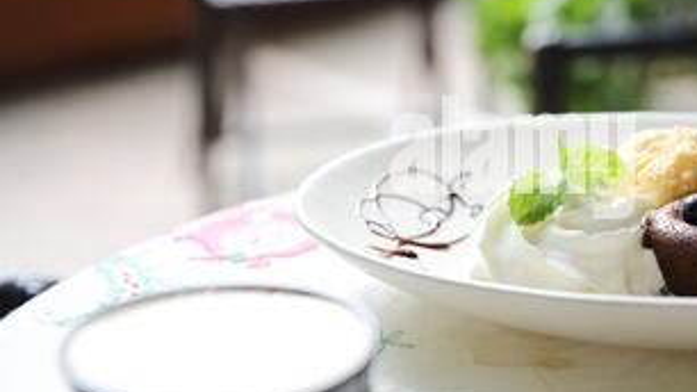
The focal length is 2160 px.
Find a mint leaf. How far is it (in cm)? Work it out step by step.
Position in the image: (591, 167)
Endpoints: (563, 167), (625, 169)
Span in the image = sqrt((625 - 563)**2 + (169 - 167)**2) = 62 px
Actual span ~ 2.2 cm
Distance from the camera = focal length * actual span / span in the image = 2160 * 2.2 / 62 = 76.6 cm
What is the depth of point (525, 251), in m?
0.74
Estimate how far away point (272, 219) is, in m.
0.87
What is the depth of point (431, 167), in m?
0.86
